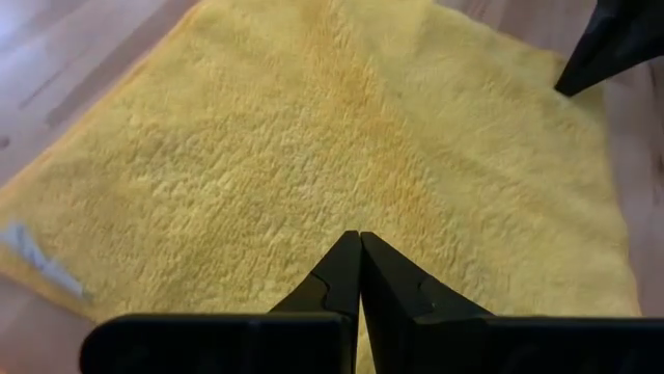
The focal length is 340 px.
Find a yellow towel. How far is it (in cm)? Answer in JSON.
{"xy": [314, 118], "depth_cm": 18.0}
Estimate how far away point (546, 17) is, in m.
0.28
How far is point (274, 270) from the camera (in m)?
0.14
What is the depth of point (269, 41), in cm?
19.5
